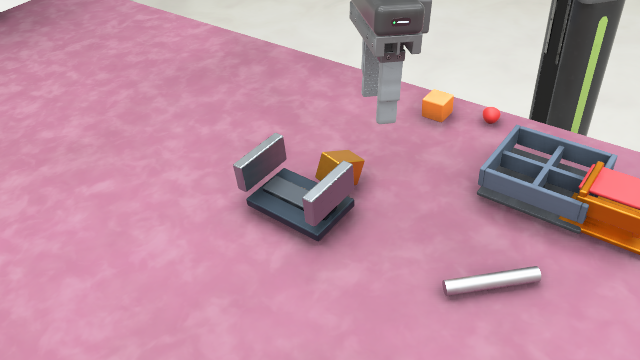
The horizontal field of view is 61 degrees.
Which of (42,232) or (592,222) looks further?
(42,232)

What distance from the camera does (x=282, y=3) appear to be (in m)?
3.595

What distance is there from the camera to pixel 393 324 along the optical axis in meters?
0.662

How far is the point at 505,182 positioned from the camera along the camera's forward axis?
76.8cm

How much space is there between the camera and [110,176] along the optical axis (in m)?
0.932

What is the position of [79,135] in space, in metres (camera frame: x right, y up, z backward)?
(-0.457, 0.084, -1.037)

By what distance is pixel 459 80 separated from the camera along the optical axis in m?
2.685

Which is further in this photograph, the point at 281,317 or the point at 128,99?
the point at 128,99

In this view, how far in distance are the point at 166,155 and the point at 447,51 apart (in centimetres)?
226.6

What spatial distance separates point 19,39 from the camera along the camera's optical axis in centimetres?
140.1

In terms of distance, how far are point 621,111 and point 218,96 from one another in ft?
6.525

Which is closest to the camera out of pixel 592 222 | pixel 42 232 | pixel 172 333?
pixel 172 333

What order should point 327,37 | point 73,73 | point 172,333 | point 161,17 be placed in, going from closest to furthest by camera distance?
point 172,333, point 73,73, point 161,17, point 327,37

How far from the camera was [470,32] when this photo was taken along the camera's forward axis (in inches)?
120.56

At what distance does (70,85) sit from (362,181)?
0.722 meters

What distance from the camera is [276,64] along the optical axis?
1186 millimetres

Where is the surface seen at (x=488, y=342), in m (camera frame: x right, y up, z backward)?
(0.195, -0.188, -0.633)

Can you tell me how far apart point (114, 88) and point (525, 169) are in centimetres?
84.3

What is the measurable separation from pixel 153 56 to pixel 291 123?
0.458 metres

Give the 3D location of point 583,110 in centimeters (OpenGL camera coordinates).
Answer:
(65.0, 17.1, -134.6)

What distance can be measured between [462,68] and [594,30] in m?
1.585

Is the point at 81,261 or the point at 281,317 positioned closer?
the point at 281,317

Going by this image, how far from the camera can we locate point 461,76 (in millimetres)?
2712
